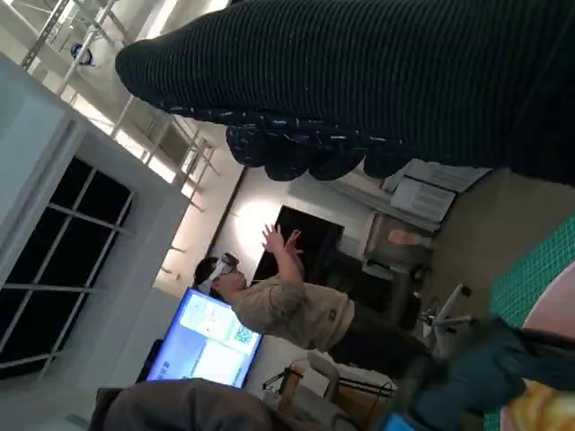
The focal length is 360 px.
For my depth test, please say which of the point at column 515, row 47 and the person near column 287, row 305 is the farther object. the person near column 287, row 305
Which of the point at column 278, row 295 and the point at column 342, row 62 is the camera farther from? the point at column 278, row 295
How far off is the point at column 429, row 85 from whoever took this picture? 2.9 in
